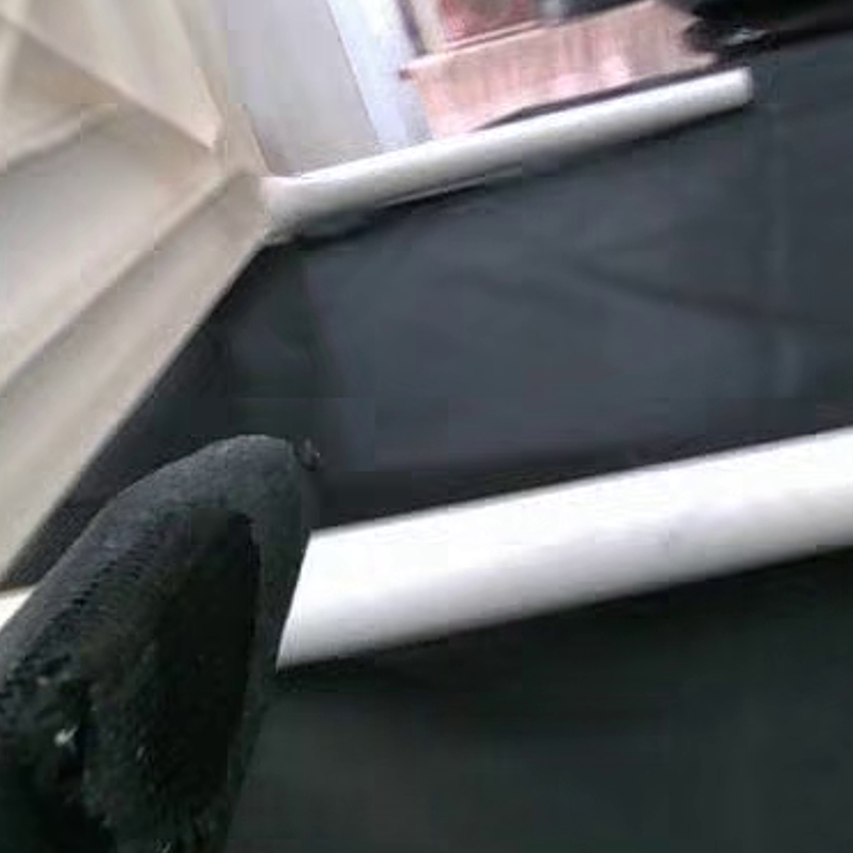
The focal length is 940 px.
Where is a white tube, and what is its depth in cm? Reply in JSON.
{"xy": [483, 155], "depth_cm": 68.3}
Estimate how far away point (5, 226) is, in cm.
39.2
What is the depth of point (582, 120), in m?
0.676
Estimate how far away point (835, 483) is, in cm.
23.3
